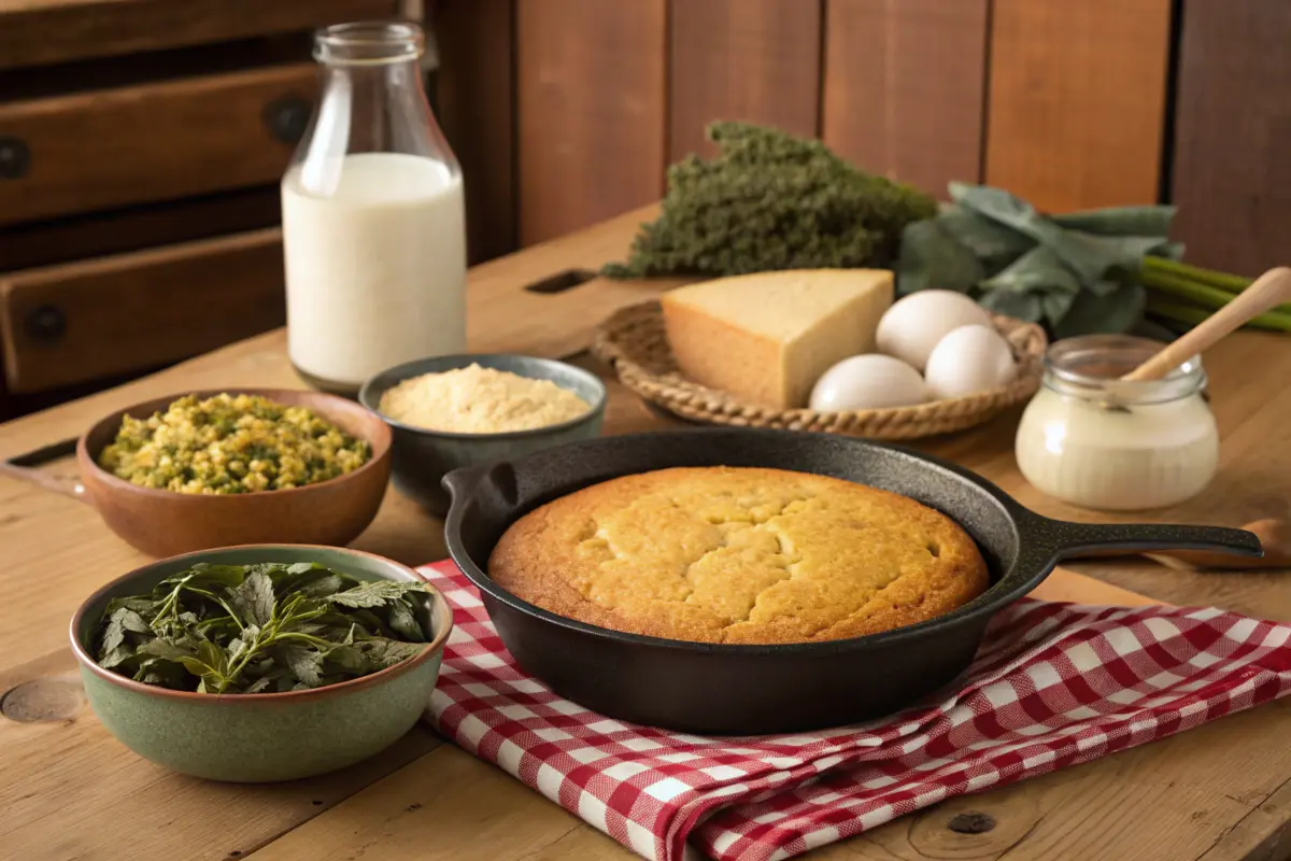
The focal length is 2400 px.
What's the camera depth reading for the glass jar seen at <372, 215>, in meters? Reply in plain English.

1.38m, roughly.

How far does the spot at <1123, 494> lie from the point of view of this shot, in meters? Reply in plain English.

Its depth is about 1.28m.

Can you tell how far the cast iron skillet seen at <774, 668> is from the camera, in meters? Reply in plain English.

The cast iron skillet seen at <774, 668> sits about 1.01m away.

